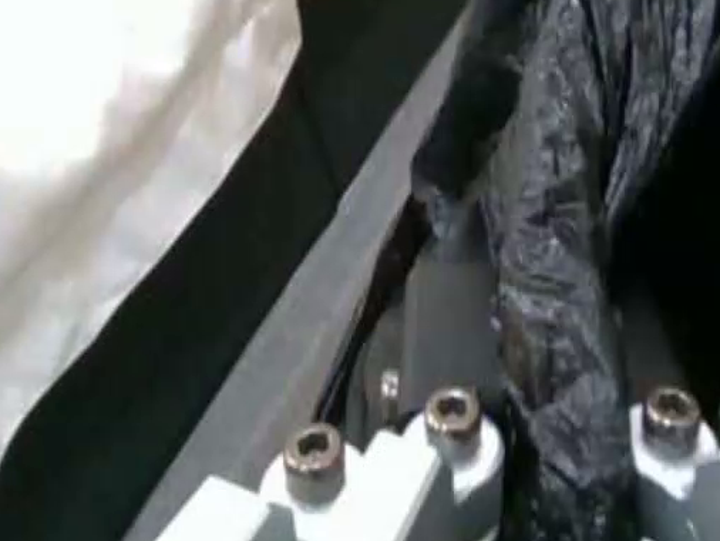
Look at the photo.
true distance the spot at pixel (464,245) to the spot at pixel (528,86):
2 cm.
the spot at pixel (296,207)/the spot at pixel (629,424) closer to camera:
The spot at pixel (629,424).
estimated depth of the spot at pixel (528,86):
11 cm.
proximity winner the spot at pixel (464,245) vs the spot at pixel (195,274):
The spot at pixel (464,245).
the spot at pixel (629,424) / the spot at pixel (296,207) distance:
39 cm.
